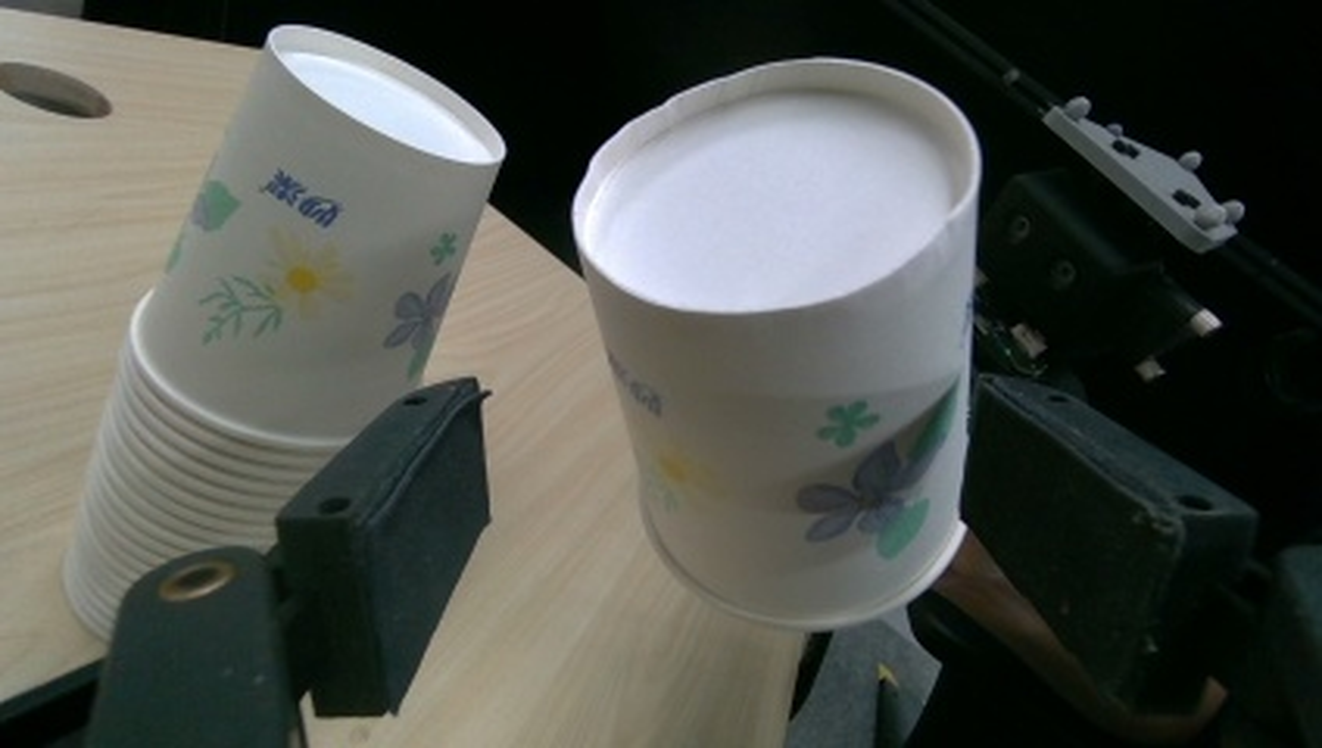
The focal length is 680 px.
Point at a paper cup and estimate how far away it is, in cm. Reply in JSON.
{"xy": [300, 297], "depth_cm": 14.6}
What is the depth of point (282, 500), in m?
0.175
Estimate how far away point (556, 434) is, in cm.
39.9
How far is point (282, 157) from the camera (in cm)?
13.4
